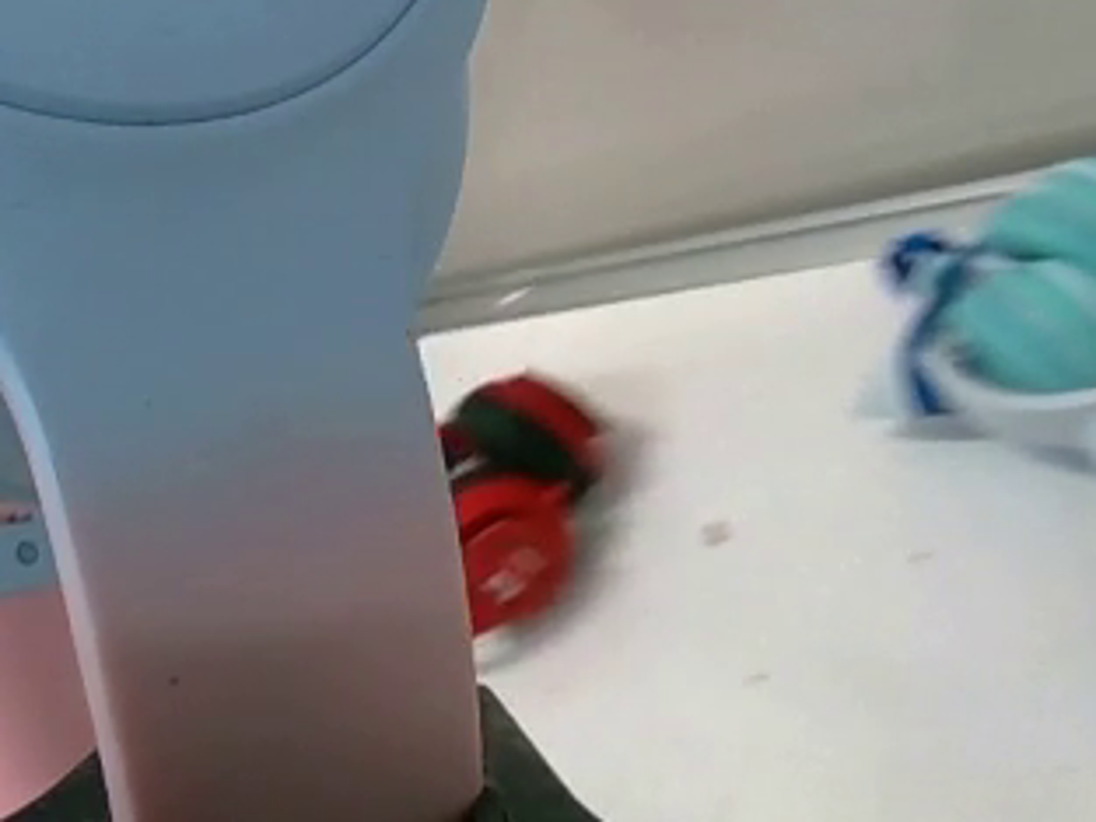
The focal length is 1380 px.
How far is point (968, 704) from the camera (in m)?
0.57
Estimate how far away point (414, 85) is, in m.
0.10
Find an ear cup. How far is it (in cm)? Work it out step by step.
Position in the image: (516, 540)
Edges: (506, 473), (527, 618)
Size in the image = sqrt((527 - 506)^2 + (618 - 473)^2) = 147 px
True size ≈ 7.9 cm
Distance = focal length * true size / size in the image = 1380 * 7.9 / 147 = 74.2 cm
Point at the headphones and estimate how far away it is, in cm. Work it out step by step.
Position in the image: (526, 452)
Edges: (512, 380), (549, 608)
Size in the image = sqrt((549 - 512)^2 + (608 - 380)^2) = 231 px
True size ≈ 12.7 cm
Distance = focal length * true size / size in the image = 1380 * 12.7 / 231 = 75.9 cm
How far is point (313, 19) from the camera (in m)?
0.10
